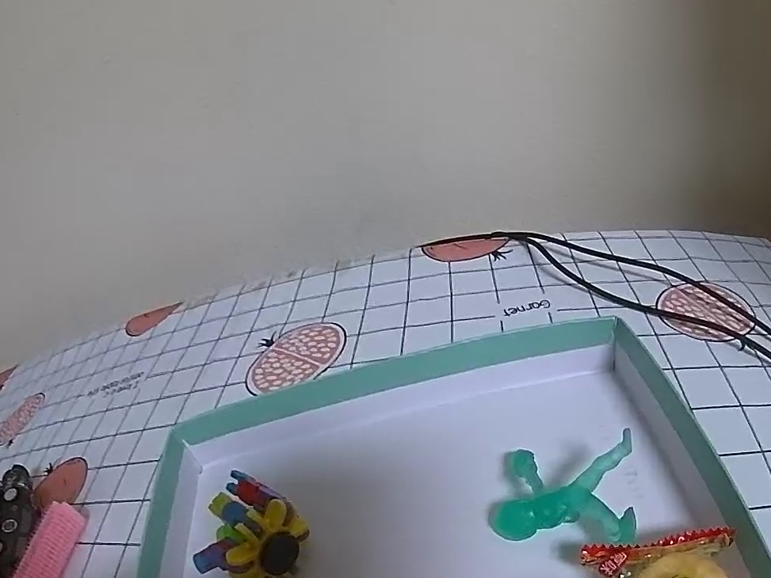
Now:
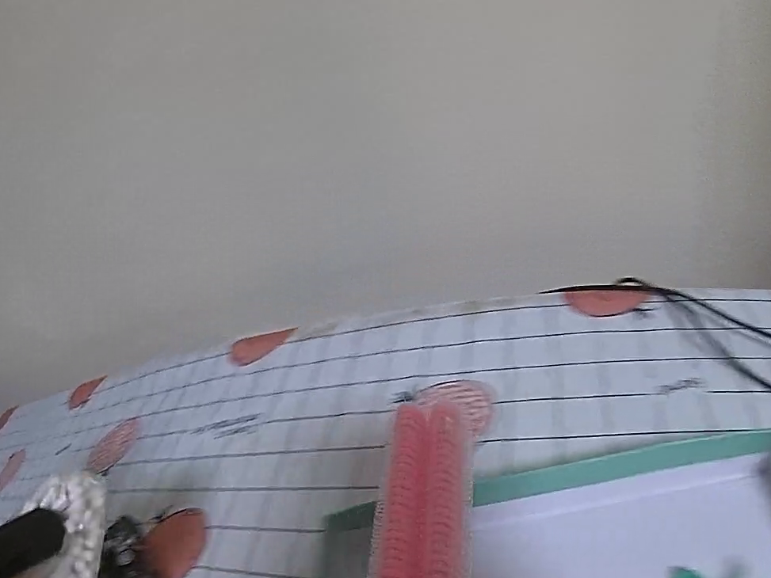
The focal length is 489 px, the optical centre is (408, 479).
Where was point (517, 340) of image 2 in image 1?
[376, 286]
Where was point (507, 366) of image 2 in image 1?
[363, 307]
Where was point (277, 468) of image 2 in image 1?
[150, 413]
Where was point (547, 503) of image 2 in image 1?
[379, 404]
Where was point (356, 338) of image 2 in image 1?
[232, 301]
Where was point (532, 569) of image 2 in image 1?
[361, 465]
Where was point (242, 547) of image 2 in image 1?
[112, 481]
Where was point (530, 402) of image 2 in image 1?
[380, 333]
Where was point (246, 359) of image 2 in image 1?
[139, 330]
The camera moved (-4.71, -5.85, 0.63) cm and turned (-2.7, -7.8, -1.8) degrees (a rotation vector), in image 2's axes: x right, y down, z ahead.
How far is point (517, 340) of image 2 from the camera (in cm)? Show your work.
In image 1: (376, 286)
Lens distortion: too large to triangulate
Depth ≈ 31.2 cm
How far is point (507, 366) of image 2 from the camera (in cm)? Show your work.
In image 1: (363, 307)
Lens distortion: too large to triangulate
Depth ≈ 30.1 cm
